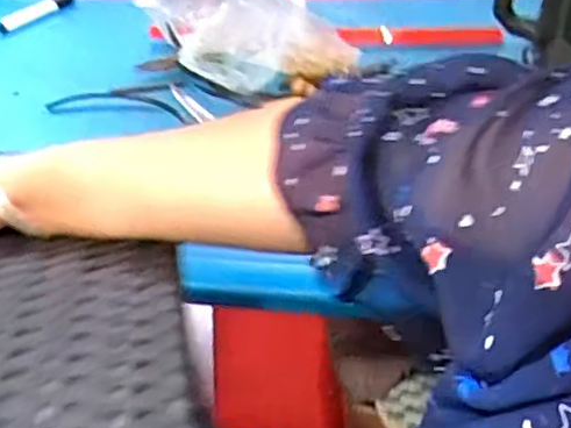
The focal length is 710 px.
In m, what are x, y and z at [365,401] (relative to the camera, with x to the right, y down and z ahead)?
(0.111, 0.260, 0.990)

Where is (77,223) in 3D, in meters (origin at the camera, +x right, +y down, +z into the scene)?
(-0.136, 0.006, 0.455)

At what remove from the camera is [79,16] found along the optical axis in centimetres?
109.8

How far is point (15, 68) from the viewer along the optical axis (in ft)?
3.209

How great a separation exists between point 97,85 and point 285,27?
0.845 feet

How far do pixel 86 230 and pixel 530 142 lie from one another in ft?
0.953

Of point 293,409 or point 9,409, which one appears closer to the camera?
point 9,409

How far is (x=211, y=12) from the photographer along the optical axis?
0.951m

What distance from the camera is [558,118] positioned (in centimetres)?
26.6

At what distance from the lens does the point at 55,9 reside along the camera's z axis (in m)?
1.110

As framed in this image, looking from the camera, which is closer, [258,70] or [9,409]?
[9,409]

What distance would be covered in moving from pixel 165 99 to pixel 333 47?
0.750ft

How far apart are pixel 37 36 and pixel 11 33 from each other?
5.4 centimetres

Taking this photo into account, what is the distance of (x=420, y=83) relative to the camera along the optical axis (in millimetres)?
356

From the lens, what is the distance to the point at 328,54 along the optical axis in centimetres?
93.0

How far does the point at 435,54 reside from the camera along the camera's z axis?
3.118 feet

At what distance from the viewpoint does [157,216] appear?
0.438m

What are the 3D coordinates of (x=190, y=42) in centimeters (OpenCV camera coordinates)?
(-13.6, -24.5, 100.2)

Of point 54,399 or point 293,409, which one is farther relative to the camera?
point 293,409

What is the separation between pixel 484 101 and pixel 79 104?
0.675m

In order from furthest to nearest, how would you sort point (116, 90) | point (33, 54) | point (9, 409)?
point (33, 54) → point (116, 90) → point (9, 409)

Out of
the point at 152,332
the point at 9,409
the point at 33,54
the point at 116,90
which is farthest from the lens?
the point at 33,54
